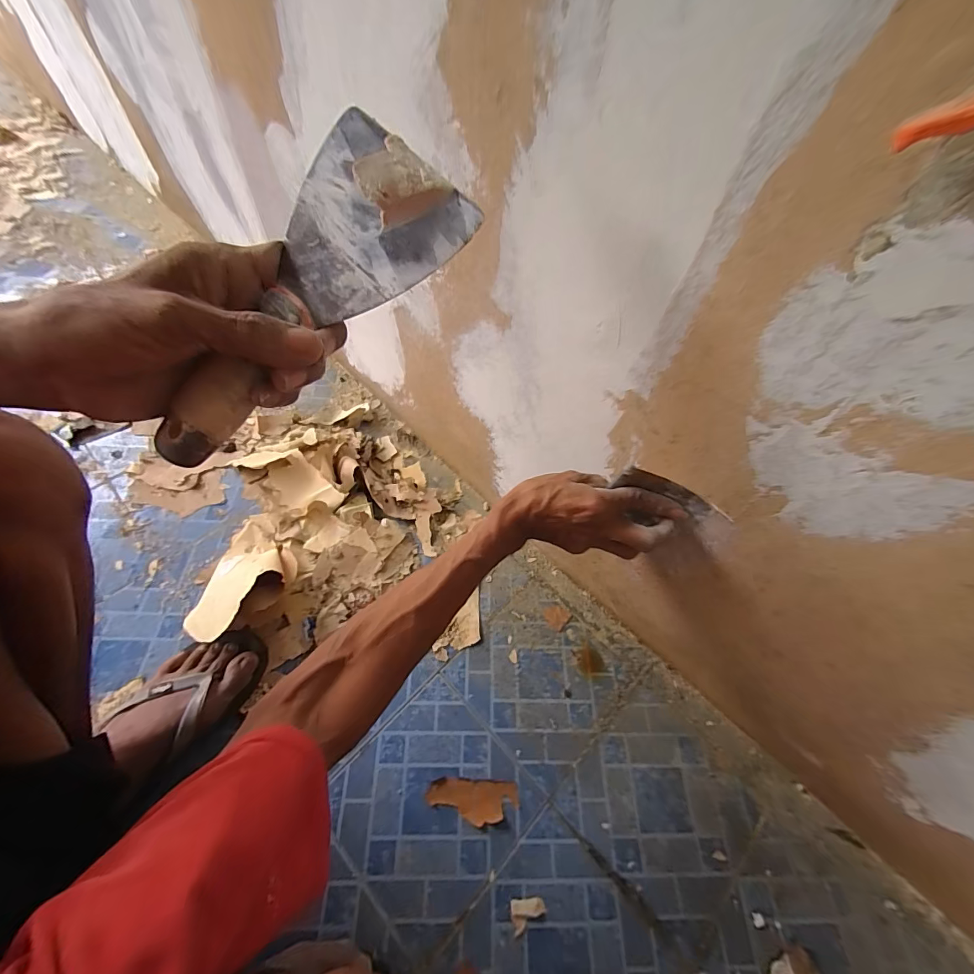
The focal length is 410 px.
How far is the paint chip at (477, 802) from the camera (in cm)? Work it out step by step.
Edge pixels: (425, 798), (518, 804)
Real span parallel to the image plane: about 11.1 cm
Span in the image = sqrt((518 - 425)^2 + (804 - 798)^2) = 93 px
Distance from the camera = focal length * real span / span in the image = 410 * 11.1 / 93 = 48.9 cm
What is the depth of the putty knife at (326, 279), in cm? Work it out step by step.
Edge pixels: (405, 143), (175, 466)
Real span parallel to the image plane: about 20.3 cm
Span in the image = sqrt((405 - 175)^2 + (466 - 143)^2) = 397 px
Distance from the camera = focal length * real span / span in the image = 410 * 20.3 / 397 = 21.0 cm
